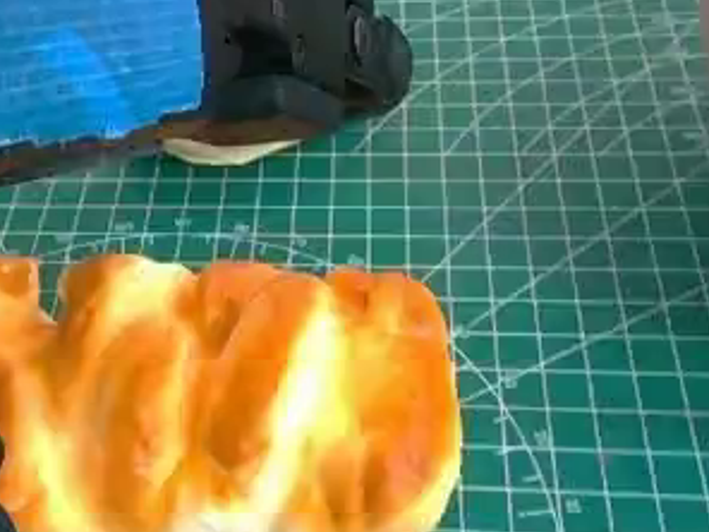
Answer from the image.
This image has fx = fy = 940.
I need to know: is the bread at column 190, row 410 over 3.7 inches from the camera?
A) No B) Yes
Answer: B) Yes
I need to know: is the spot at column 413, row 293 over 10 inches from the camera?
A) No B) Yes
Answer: A) No
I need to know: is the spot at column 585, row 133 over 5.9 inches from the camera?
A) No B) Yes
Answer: B) Yes
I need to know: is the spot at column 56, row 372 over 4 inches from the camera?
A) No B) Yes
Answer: B) Yes
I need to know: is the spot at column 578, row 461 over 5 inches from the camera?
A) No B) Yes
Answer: B) Yes
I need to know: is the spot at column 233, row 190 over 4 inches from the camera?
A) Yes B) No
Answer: A) Yes
